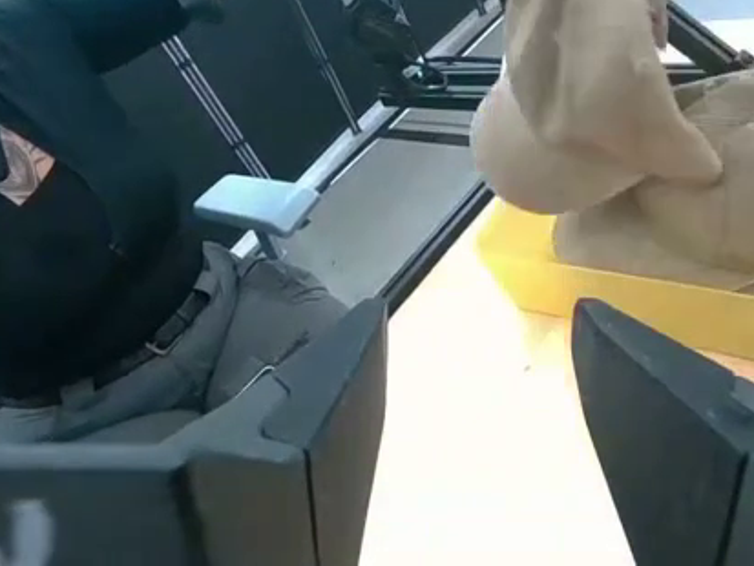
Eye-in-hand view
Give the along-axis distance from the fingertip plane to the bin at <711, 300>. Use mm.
That'd be 212 millimetres.

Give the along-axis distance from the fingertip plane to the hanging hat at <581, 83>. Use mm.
That'd be 188 millimetres.

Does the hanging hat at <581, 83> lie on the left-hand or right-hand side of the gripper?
My answer: right.

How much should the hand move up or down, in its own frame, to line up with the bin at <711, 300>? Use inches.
The up/down move of the end effector in its own frame that lines it up with the bin at <711, 300> is 4.0 inches down.

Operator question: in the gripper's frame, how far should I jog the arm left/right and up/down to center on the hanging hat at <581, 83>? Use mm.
The in-plane displacement from the gripper axis to the hanging hat at <581, 83> amounts to 67 millimetres to the right and 24 millimetres up.

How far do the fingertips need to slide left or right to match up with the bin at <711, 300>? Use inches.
For the bin at <711, 300>: 6.3 inches to the right.

